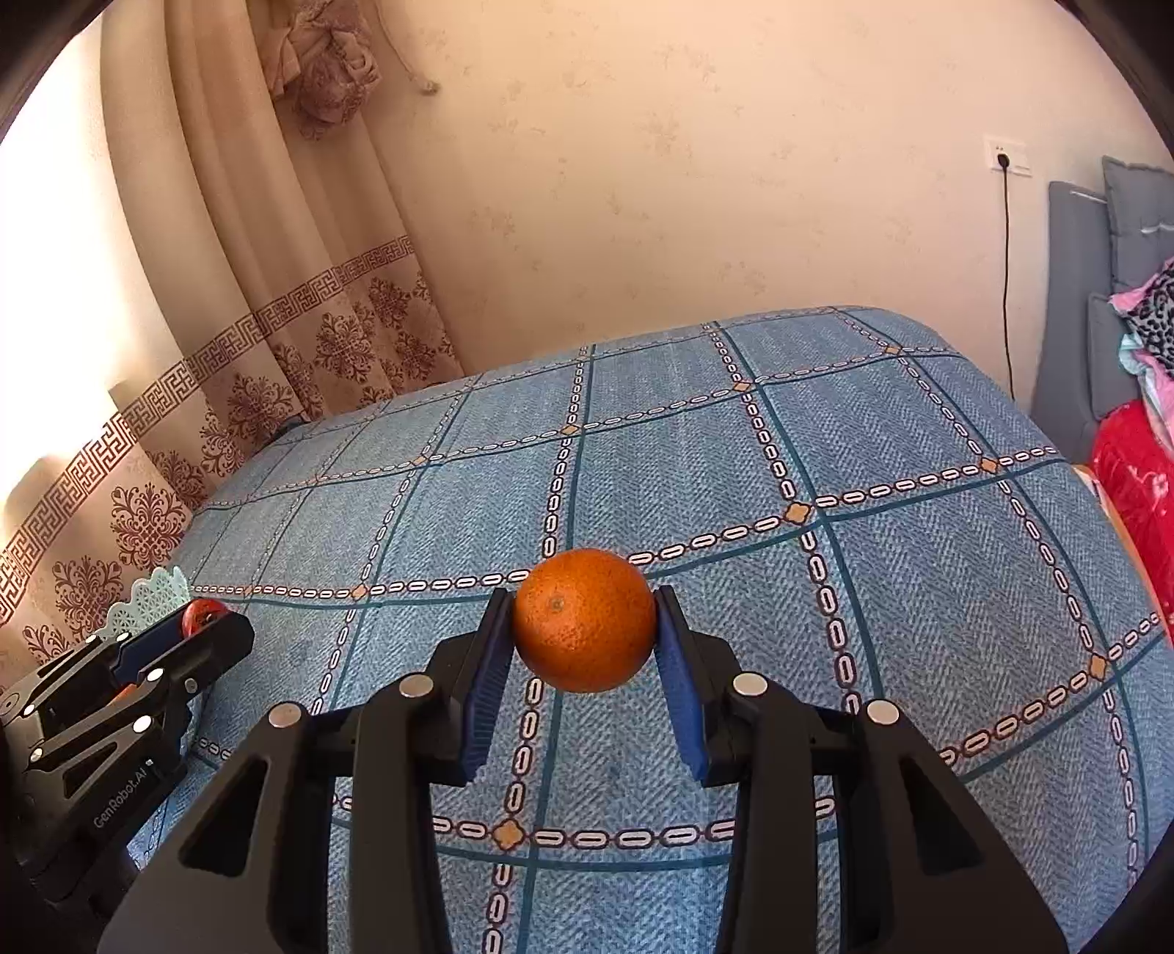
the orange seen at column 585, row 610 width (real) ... 3cm.
